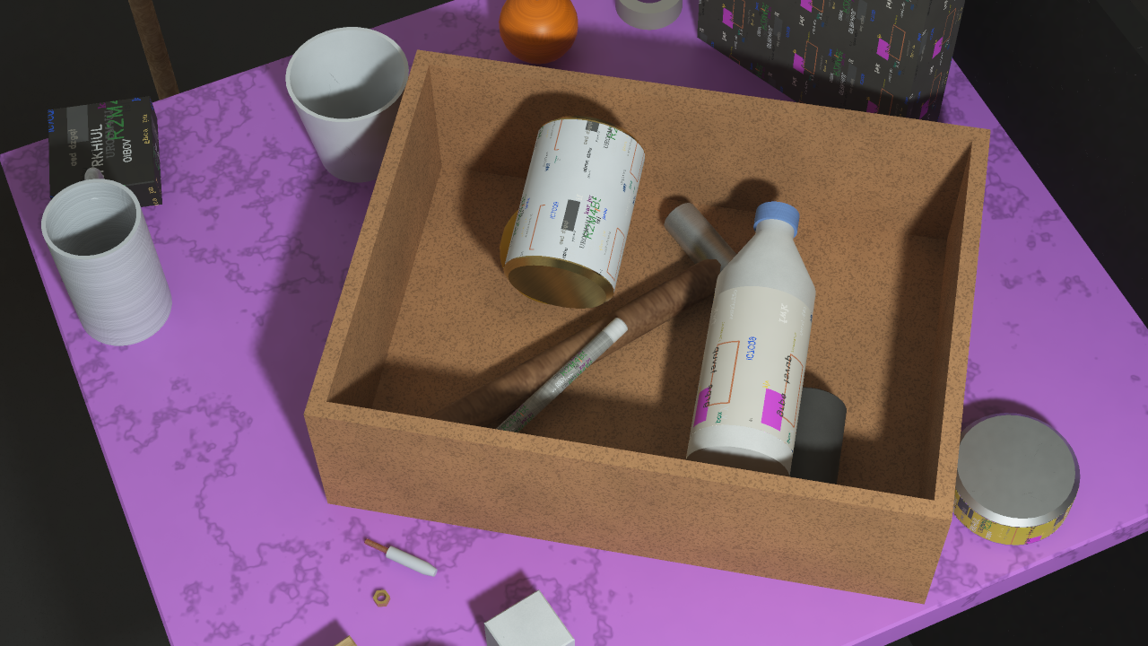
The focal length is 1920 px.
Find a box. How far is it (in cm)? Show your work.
Position in the image: (107, 146)
Opposite edges: (49, 157), (159, 150)
Apparent size = sqrt((159 - 49)**2 + (157 - 150)**2) = 110 px
Actual size ~ 8.1 cm
Depth = focal length * actual size / apparent size = 1920 * 8.1 / 110 = 141.4 cm
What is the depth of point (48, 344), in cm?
233.0
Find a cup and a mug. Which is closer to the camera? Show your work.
Cup: at (349, 90), depth ~ 144.3 cm
Mug: at (116, 278), depth ~ 129.6 cm
Depths: 129.6 < 144.3
Closer: mug
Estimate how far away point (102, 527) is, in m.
2.196
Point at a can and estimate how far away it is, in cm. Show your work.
Position in the image: (1014, 479)
Opposite edges: (1011, 544), (1024, 415)
Apparent size = sqrt((1024 - 1011)**2 + (544 - 415)**2) = 130 px
Actual size ~ 8.8 cm
Depth = focal length * actual size / apparent size = 1920 * 8.8 / 130 = 130.0 cm
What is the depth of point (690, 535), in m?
1.226
